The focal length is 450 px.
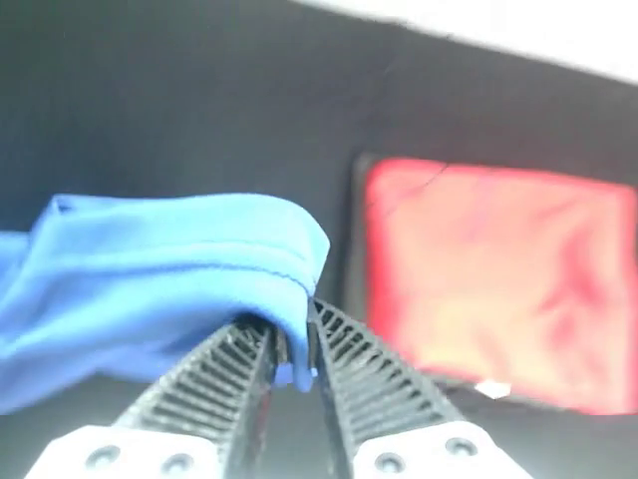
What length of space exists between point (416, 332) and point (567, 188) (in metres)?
0.155

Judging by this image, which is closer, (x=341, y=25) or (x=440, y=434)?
(x=440, y=434)

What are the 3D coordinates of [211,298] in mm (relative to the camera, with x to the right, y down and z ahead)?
(-33, 17, 126)

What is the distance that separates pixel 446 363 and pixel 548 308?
81mm

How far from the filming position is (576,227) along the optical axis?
30.6 centimetres

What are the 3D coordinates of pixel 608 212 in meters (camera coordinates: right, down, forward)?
(0.195, -0.020, 0.317)

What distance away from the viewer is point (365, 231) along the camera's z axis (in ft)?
0.986

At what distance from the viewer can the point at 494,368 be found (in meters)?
0.265

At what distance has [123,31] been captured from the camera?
0.326 metres

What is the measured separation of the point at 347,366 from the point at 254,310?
33 millimetres

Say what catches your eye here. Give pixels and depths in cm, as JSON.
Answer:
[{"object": "folded red shirt", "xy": [498, 279], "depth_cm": 28.7}]

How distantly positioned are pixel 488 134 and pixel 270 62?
0.590ft

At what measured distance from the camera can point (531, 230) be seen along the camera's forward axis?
30.3cm

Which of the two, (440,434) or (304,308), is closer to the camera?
(440,434)

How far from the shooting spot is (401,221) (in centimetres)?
29.4

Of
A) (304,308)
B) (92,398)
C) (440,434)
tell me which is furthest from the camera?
(92,398)

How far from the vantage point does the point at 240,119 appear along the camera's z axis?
0.327 m

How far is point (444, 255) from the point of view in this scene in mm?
286
